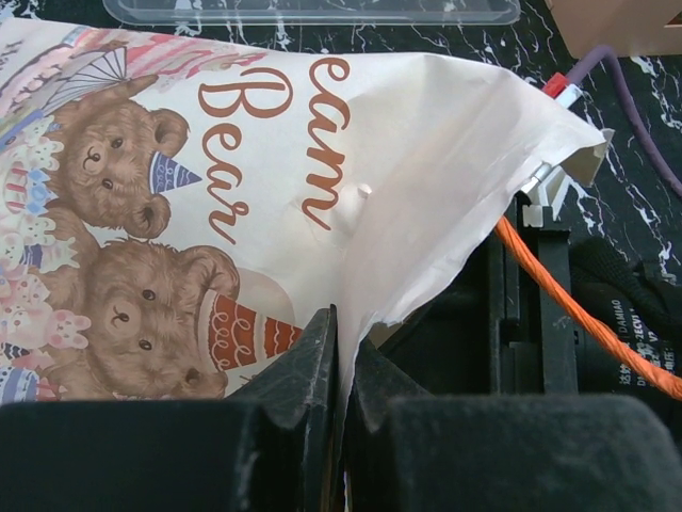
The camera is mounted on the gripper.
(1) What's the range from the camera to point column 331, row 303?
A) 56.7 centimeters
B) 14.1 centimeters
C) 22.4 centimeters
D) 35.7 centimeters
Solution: B
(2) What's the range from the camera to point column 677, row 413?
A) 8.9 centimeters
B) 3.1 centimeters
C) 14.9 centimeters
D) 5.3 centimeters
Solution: C
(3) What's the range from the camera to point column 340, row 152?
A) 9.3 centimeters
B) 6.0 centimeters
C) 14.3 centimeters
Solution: C
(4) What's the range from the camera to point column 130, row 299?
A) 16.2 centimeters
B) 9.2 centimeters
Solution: A
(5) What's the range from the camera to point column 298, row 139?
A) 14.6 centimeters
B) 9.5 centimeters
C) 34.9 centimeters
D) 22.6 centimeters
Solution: A
